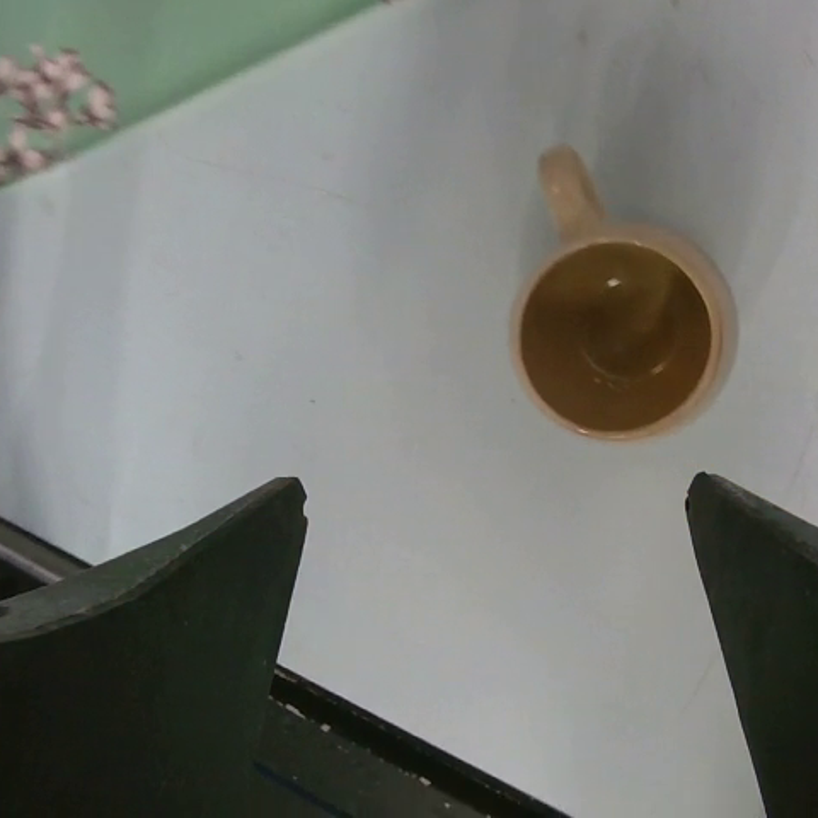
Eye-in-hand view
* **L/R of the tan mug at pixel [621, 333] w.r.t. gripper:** right
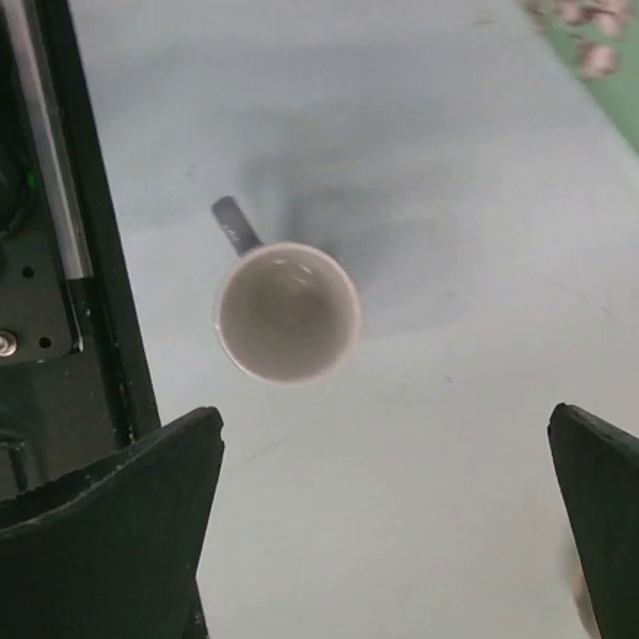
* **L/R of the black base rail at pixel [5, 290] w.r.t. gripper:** left
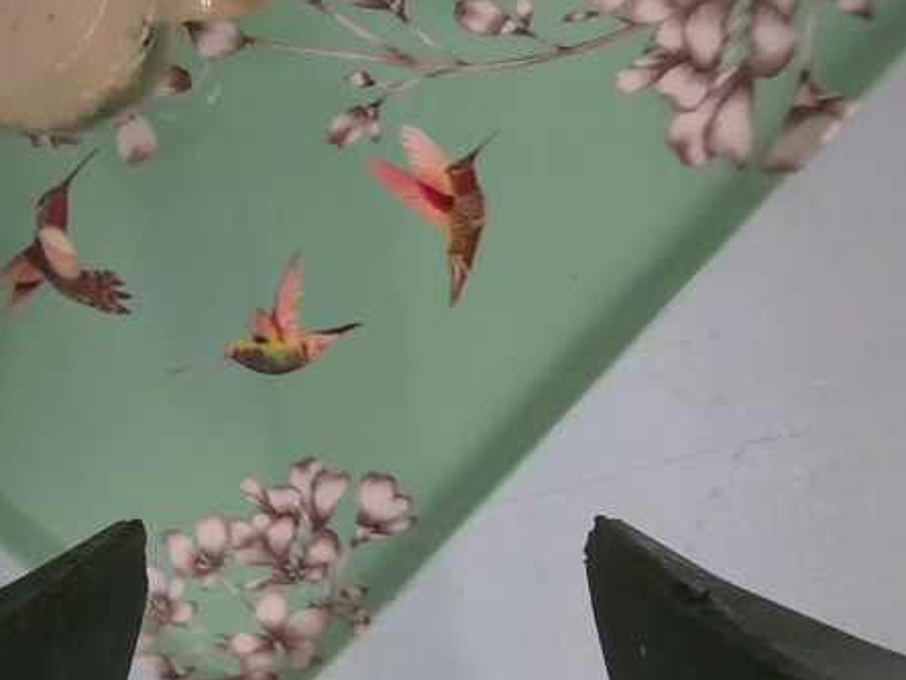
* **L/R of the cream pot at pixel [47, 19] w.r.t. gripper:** left
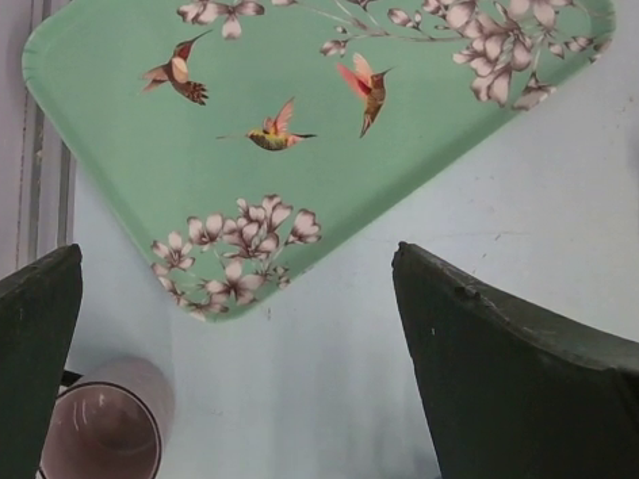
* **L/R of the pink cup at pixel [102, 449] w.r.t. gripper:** left
